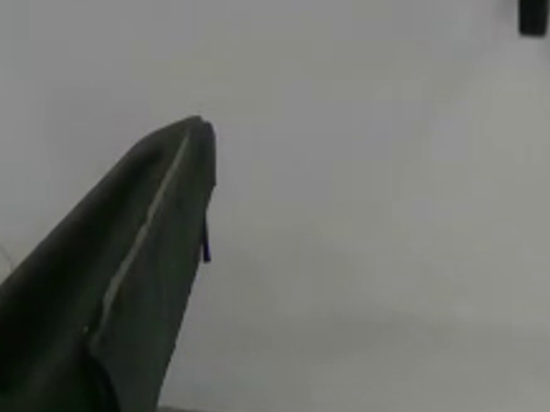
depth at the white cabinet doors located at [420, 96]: 36.8 centimetres
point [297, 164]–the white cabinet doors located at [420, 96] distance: 8.9 centimetres
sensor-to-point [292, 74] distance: 38.0 centimetres
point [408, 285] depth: 50.6 centimetres
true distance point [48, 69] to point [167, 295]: 33.8 centimetres
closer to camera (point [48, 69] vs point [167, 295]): point [167, 295]
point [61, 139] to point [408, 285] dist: 21.1 centimetres
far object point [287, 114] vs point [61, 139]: point [61, 139]
